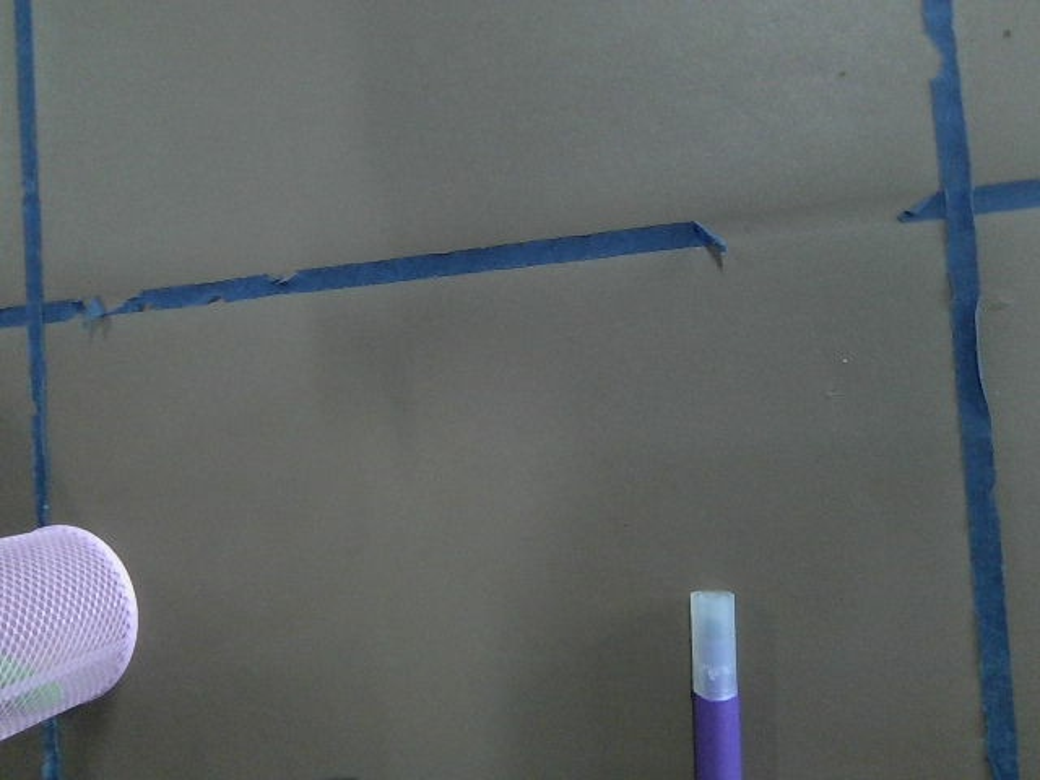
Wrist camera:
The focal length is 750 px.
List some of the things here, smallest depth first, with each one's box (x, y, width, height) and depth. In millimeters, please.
1. blue tape: [899, 179, 141, 44], 259 mm
2. blue tape: [923, 0, 96, 780], 264 mm
3. purple marker: [691, 592, 52, 188], 265 mm
4. blue tape: [0, 221, 726, 107], 291 mm
5. pink mesh cup: [0, 525, 138, 214], 306 mm
6. blue tape: [15, 0, 47, 780], 357 mm

